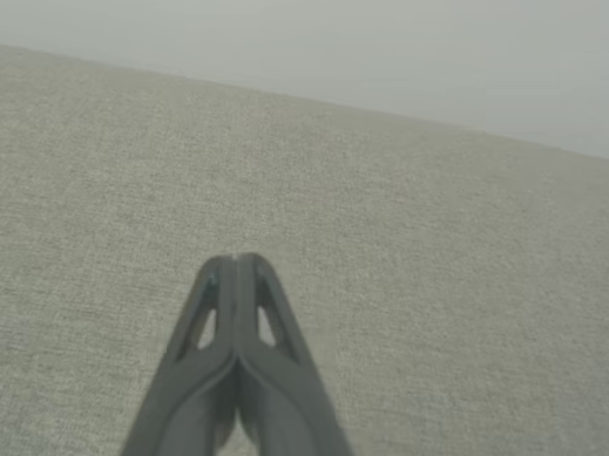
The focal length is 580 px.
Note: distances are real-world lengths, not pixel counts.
1. How much distance lies between the point at (x=357, y=244) and the point at (x=140, y=284), point to point?
Estimated: 11.6 cm.
2. Out of the point at (x=371, y=59) and the point at (x=21, y=417), which one is the farther away?
Probably the point at (x=371, y=59).
3. the depth at the point at (x=357, y=244)?
It's about 30.6 cm away.
4. What's the camera depth reading for the point at (x=142, y=22)?
63.8 cm or so.
5. Distance of the point at (x=35, y=148) from the lens?
31.6 cm.
6. Please estimate how far the point at (x=142, y=22) lies from the point at (x=371, y=59).
approx 26.3 cm
7. From this vantage point, how far off is the point at (x=140, y=284)?
The depth is 24.8 cm.
